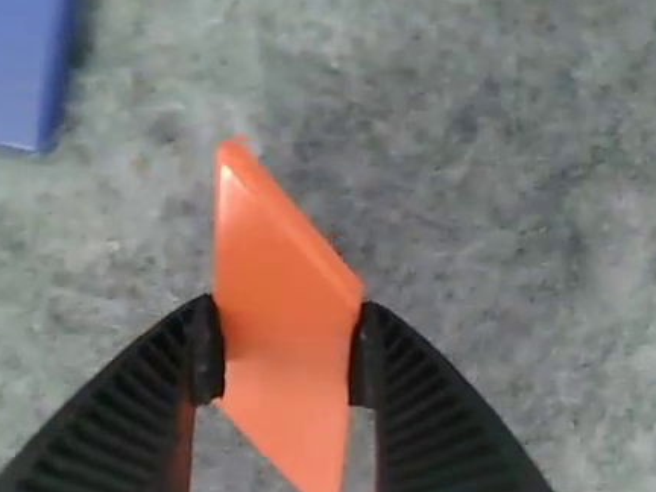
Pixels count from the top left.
Input: From the camera's viewpoint, is pixel (56, 473) closer in than pixel (459, 79)? Reply YES or NO.
Output: YES
Input: Pixel (312, 413) vs pixel (85, 442), which is nearer the lens?
Output: Pixel (85, 442)
Input: Depth estimate for pixel (532, 97), please. Roughly is fine.
Output: 14 cm
Input: Estimate the real-world distance between pixel (532, 97) and pixel (312, 413). Roughly is fine.
Output: 8 cm
Input: Along the viewing direction, how far away is pixel (433, 302)? Roughly is fine.
Output: 16 cm
